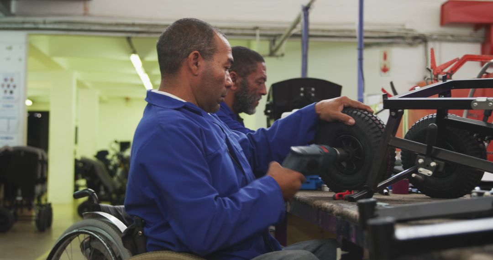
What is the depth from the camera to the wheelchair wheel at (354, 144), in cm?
120.5
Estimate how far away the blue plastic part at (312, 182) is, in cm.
165.1
